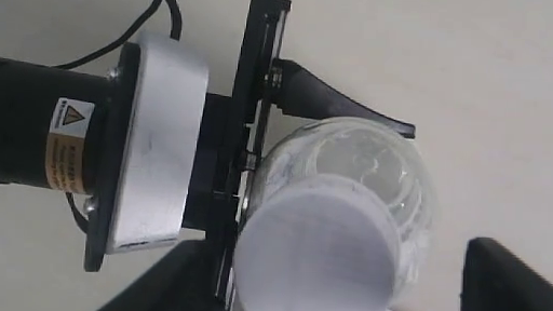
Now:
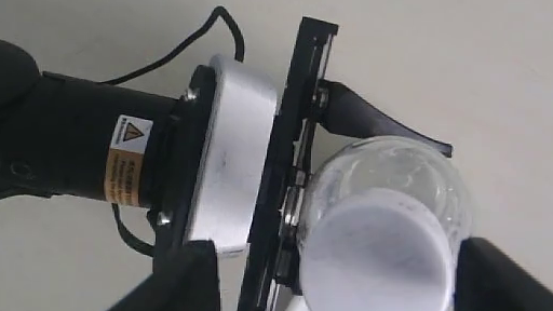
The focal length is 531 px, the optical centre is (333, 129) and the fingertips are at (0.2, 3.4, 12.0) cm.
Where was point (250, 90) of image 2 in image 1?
[178, 67]
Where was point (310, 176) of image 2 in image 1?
[261, 160]
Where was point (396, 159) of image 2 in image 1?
[352, 141]
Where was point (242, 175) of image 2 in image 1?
[172, 158]
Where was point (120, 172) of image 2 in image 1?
[61, 157]
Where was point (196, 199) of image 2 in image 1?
[121, 183]
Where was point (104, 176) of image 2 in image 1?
[44, 162]
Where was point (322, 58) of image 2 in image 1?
[276, 37]
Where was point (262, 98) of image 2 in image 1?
[193, 76]
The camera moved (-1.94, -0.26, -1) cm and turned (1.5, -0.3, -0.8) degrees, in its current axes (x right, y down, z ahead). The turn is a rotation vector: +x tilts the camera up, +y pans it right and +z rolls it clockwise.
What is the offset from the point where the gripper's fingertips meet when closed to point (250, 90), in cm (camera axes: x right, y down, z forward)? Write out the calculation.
In image 1: (178, 67)
Lens distortion: small
With the camera's turn undone = (178, 67) rotated by (-1.5, 0.3, 0.8) degrees = (182, 79)
Disparity in x = 182 - 250 = -68 px
Pixels from centre = 182 - 333 = -151 px
Depth = (focal length * move right - pixels from centre * move ahead) / disparity = (531 * (-1.94) - (-151) * (-1)) / (-68) = (-1030.14 - 151) / (-68) = -1181.14 / (-68) = 17.4 cm
Right of the camera = (x - centre x) * depth / focal length = (250 - 333) * 17.4 / 531 = -2.7 cm
Down from the camera = (y - centre y) * depth / focal length = (90 - 129) * 17.4 / 531 = -1.3 cm
Offset = (right, down, depth) - fingertips = (-2.7, -1.3, 17.4) - (0.2, 3.4, 12.0) = (-2.9, -4.7, 5.4) cm
Between the fingers? no
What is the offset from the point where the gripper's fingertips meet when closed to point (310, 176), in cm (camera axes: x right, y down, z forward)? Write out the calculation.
In image 1: (261, 160)
Lens distortion: small
With the camera's turn undone = (261, 160) rotated by (-1.5, 0.3, 0.8) degrees = (263, 173)
Disparity in x = 263 - 310 = -47 px
Pixels from centre = 263 - 333 = -70 px
Depth = (focal length * move right - pixels from centre * move ahead) / disparity = (531 * (-1.94) - (-70) * (-1)) / (-47) = (-1030.14 - 70) / (-47) = -1100.14 / (-47) = 23.4 cm
Right of the camera = (x - centre x) * depth / focal length = (310 - 333) * 23.4 / 531 = -1.0 cm
Down from the camera = (y - centre y) * depth / focal length = (176 - 129) * 23.4 / 531 = 2.1 cm
Offset = (right, down, depth) - fingertips = (-1.0, 2.1, 23.4) - (0.2, 3.4, 12.0) = (-1.2, -1.3, 11.4) cm
Between the fingers? no
